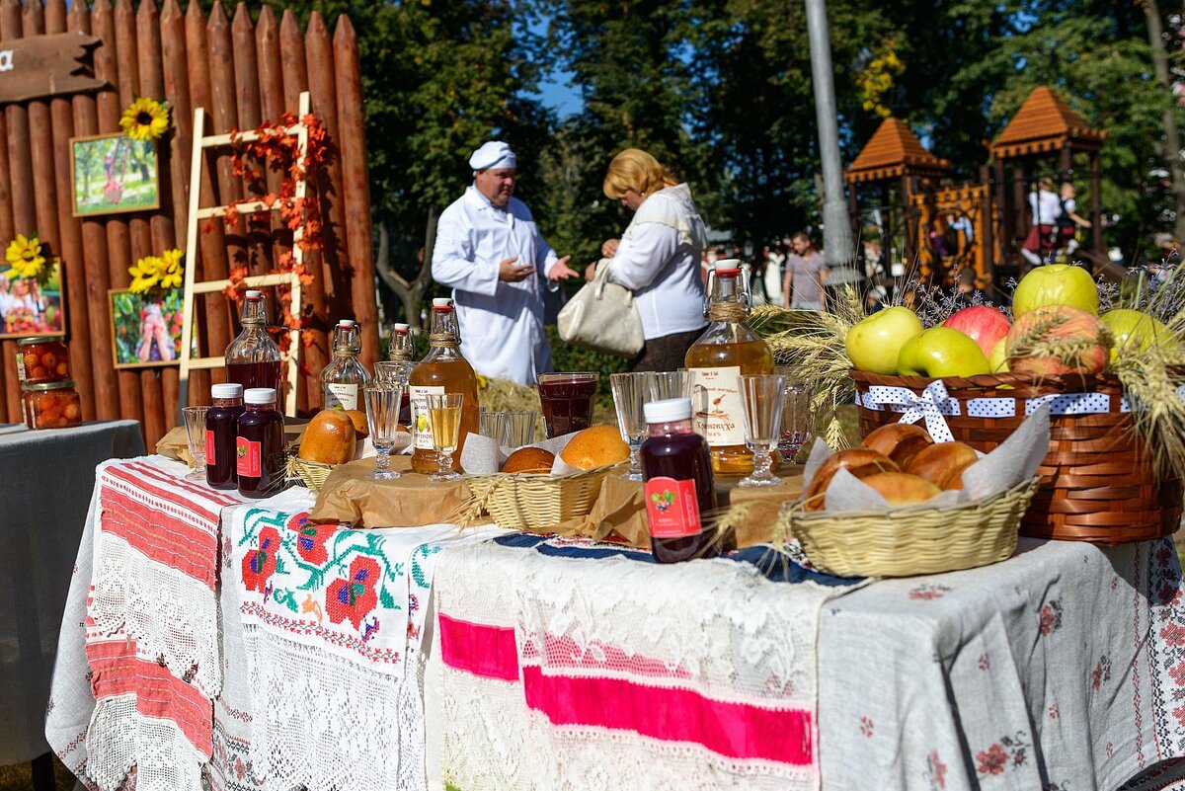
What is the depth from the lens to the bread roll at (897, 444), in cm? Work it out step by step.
Edges: (861, 444), (932, 440)
True size across the view ≈ 10.0 cm
Size in the image = sqrt((932 - 861)^2 + (444 - 440)^2) = 71 px
Focal length ≈ 1070 px
Depth = focal length * true size / size in the image = 1070 * 10.0 / 71 = 150.7 cm
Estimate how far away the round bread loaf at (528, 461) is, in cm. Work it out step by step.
Edges: (504, 461), (554, 460)
True size across the view ≈ 8.2 cm
Size in the image = sqrt((554 - 504)^2 + (461 - 460)^2) = 50 px
Depth = focal length * true size / size in the image = 1070 * 8.2 / 50 = 175.5 cm
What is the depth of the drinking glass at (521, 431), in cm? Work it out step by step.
Edges: (519, 410), (519, 447)
True size across the view ≈ 6.9 cm
Size in the image = 447 - 410 = 37 px
Depth = focal length * true size / size in the image = 1070 * 6.9 / 37 = 199.5 cm
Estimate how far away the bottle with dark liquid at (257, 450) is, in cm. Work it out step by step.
Edges: (259, 387), (261, 498)
True size across the view ≈ 22.0 cm
Size in the image = sqrt((261 - 259)^2 + (498 - 387)^2) = 111 px
Depth = focal length * true size / size in the image = 1070 * 22.0 / 111 = 212.1 cm
